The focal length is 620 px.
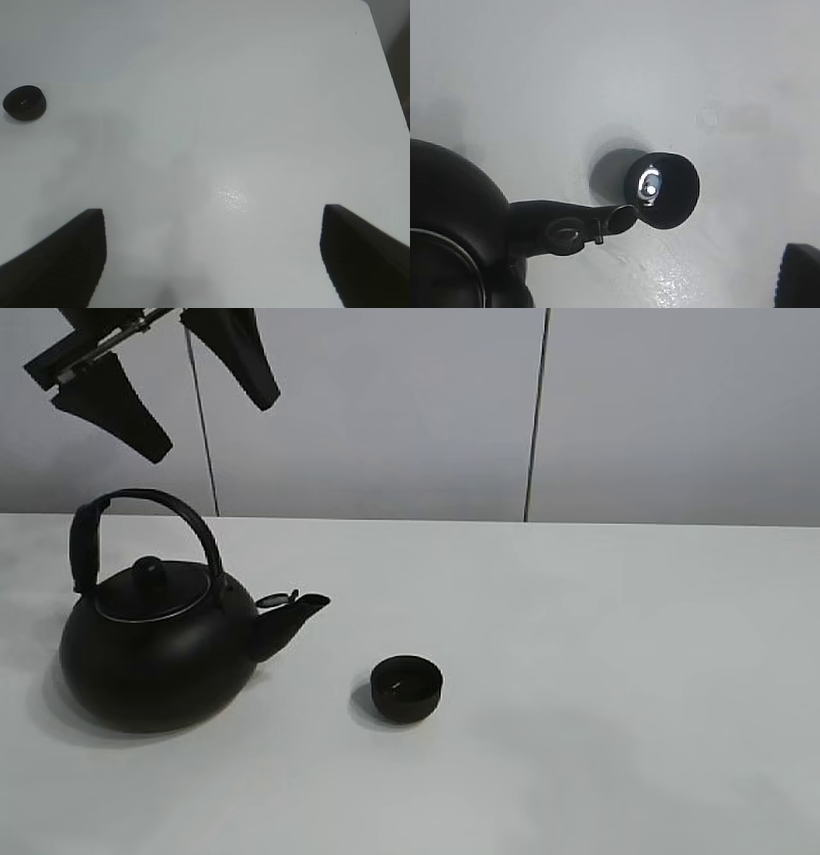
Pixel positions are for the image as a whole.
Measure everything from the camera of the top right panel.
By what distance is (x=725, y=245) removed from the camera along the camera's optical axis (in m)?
0.41

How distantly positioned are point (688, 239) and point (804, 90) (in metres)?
0.13

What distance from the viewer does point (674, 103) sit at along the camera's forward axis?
1.264ft

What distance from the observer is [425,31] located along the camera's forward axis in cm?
30.7

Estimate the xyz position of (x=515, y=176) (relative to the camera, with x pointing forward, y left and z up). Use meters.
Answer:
(0.335, 0.054, -0.012)

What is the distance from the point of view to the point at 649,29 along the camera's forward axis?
372 mm

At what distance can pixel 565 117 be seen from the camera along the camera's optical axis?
1.144 ft

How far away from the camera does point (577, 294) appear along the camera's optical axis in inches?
14.26

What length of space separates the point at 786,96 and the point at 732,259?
11.5 centimetres

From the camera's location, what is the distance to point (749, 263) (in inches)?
16.51

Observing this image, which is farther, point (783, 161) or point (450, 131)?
point (783, 161)

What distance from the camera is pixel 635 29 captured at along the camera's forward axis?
367mm

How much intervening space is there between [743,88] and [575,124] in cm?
12.5

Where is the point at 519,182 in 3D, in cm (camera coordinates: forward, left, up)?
(33.6, 5.2, -1.6)

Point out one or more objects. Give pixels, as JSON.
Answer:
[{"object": "teacup", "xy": [664, 190]}]

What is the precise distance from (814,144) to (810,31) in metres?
0.08

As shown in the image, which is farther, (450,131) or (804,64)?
(804,64)
